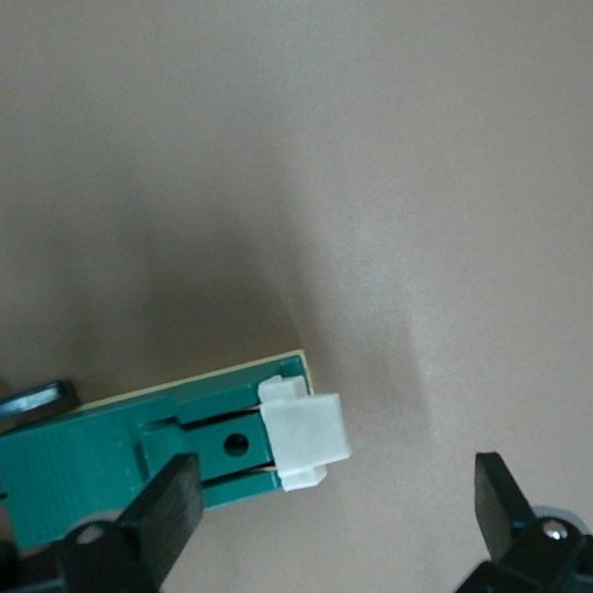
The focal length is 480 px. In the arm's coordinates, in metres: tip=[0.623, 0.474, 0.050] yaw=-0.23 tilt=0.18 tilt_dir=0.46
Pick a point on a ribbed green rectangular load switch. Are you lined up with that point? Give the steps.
Ribbed green rectangular load switch: at (78, 463)
Where the gripper would land: (336, 470)
Offset right in the image ≈ -0.097 m
Offset up in the image ≈ -0.002 m
Image right, in the arm's axes = (cos(yaw), sin(yaw)) = (cos(-0.23), sin(-0.23)) = (0.974, -0.228)
Image up, in the arm's axes = (-sin(yaw), cos(yaw)) = (0.228, 0.974)
Move = offset right * image right + offset up * image up = -0.097 * (0.974, -0.228) + (-0.002) * (0.228, 0.974) = (-0.095, 0.020) m
New position = tip + move = (0.623, 0.474) + (-0.095, 0.020) = (0.528, 0.494) m
Distance to move = sqrt((-0.095)^2 + 0.020^2) = 0.097 m
Lined up (within 0.02 m)? 0.097 >= 0.02, so no
